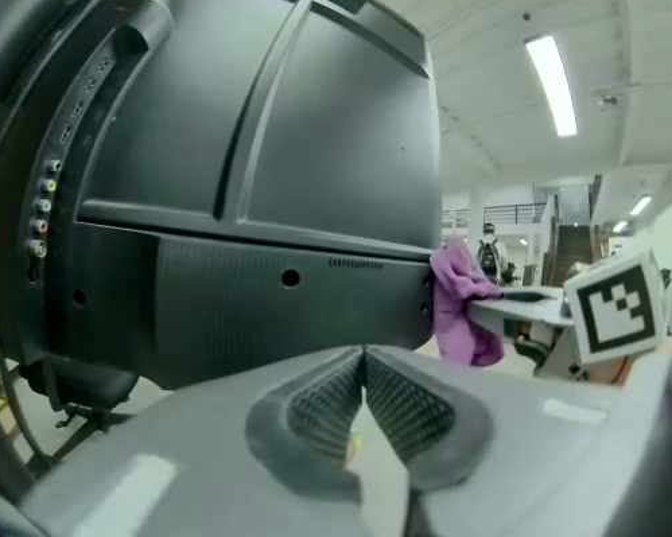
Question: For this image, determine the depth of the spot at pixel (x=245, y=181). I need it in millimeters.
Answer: 148 millimeters.

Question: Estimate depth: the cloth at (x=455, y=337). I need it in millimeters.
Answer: 216 millimeters.

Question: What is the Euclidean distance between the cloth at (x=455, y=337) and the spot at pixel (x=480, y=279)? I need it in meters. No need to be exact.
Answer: 0.08 meters.

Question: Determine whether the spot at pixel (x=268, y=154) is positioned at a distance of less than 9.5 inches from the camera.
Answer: Yes.

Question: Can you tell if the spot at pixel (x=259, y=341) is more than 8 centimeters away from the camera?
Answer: Yes.

